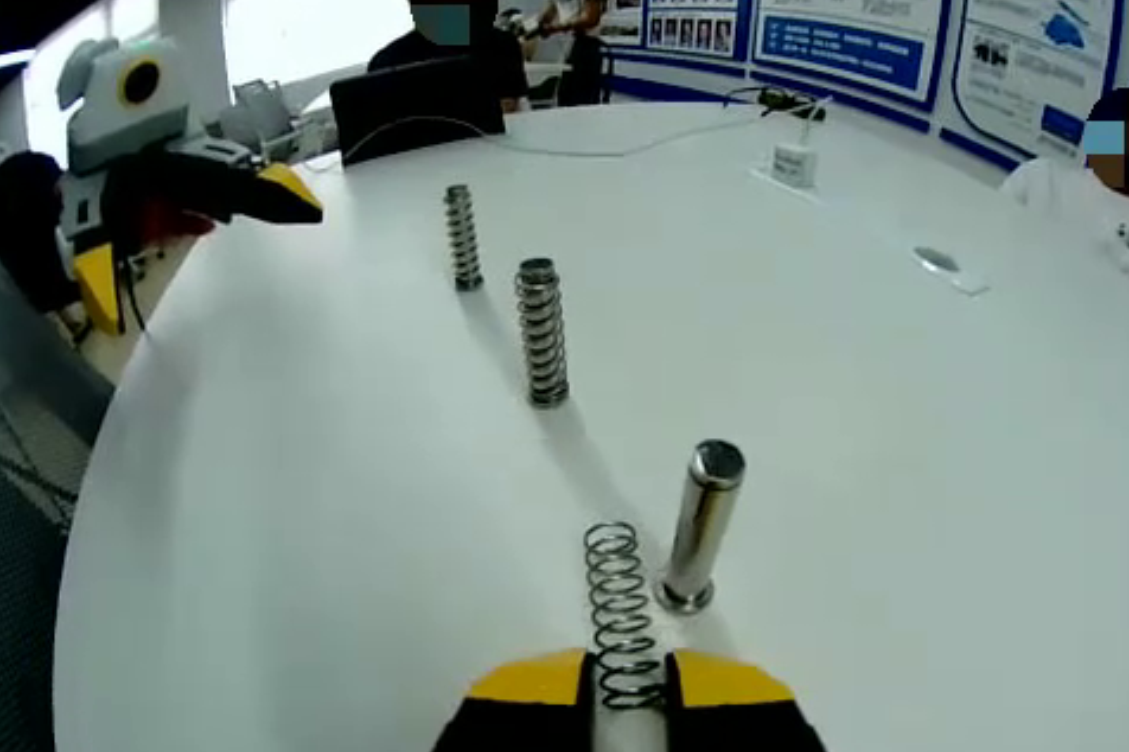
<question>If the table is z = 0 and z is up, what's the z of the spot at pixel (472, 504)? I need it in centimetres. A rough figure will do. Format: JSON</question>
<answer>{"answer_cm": 0}</answer>
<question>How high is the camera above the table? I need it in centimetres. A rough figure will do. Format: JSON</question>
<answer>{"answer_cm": 13}</answer>
